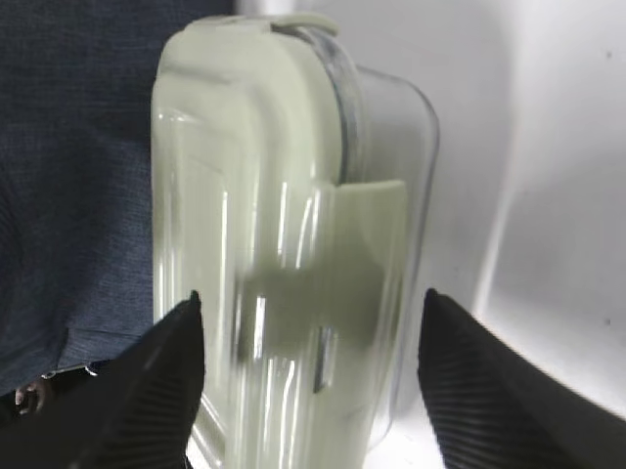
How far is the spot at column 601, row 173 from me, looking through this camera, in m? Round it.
Estimated at 0.11 m.
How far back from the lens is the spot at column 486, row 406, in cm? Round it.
About 8 cm from the camera.
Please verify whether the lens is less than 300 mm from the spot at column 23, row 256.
Yes
